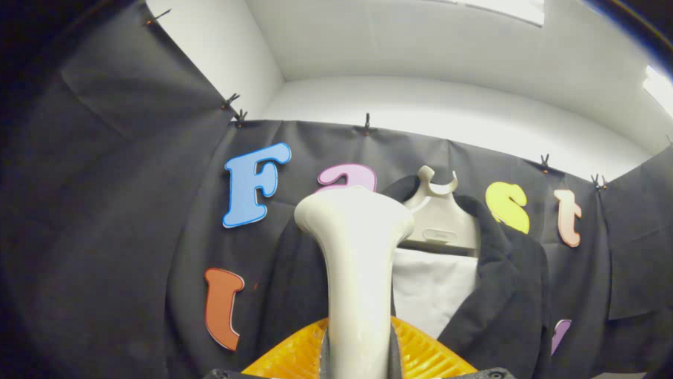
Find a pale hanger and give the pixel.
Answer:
(438, 219)

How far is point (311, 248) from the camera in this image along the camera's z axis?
0.892 feet

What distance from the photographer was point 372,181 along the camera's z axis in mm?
726

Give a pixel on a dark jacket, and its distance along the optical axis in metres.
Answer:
[506, 294], 0.194 metres

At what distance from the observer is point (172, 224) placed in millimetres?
590

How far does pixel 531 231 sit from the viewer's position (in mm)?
622

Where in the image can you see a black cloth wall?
[104, 234]

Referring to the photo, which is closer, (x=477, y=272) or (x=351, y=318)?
(x=351, y=318)

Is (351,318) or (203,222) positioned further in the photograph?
(203,222)

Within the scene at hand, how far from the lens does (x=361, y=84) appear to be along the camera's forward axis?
1639 mm

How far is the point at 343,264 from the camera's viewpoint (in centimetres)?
12.5

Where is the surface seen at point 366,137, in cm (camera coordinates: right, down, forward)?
(11.1, -23.6, 91.6)

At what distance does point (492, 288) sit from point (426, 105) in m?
1.427

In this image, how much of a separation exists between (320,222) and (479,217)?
256mm

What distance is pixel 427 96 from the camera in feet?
4.651

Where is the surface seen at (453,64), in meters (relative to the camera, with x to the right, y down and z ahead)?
(0.821, -1.140, 1.402)

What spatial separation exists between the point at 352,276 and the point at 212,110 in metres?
0.907

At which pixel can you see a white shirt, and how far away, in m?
[430,286], 0.230 m

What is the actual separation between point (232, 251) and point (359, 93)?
56.14 inches

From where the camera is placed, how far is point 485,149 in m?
0.846

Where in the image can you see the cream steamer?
(357, 308)

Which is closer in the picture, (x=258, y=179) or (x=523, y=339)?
(x=523, y=339)
